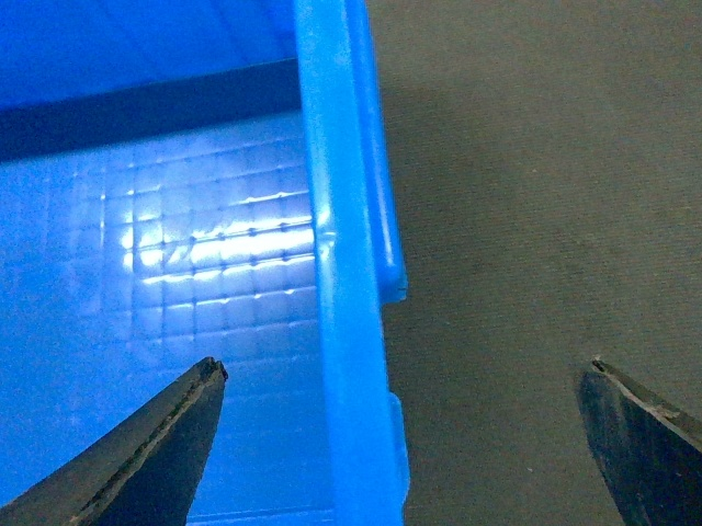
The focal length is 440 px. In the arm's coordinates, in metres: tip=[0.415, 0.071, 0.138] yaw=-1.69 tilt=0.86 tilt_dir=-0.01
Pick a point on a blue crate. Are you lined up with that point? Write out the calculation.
Blue crate: at (199, 213)
Going straight down, the gripper lands at: (398, 371)
Offset right in the picture ~ -0.142 m
Offset up in the picture ~ 0.122 m
Picture right, in the arm's axes = (cos(yaw), sin(yaw)) = (cos(-1.69), sin(-1.69)) = (-0.119, -0.993)
Picture up, in the arm's axes = (-sin(yaw), cos(yaw)) = (0.993, -0.119)
Move = offset right * picture right + offset up * picture up = -0.142 * (-0.119, -0.993) + 0.122 * (0.993, -0.119) = (0.138, 0.126) m
New position = tip + move = (0.415, 0.071) + (0.138, 0.126) = (0.553, 0.197) m
Length of the move = sqrt(0.138**2 + 0.126**2) = 0.187 m
Lined up (within 0.02 m)? 0.187 >= 0.02, so no
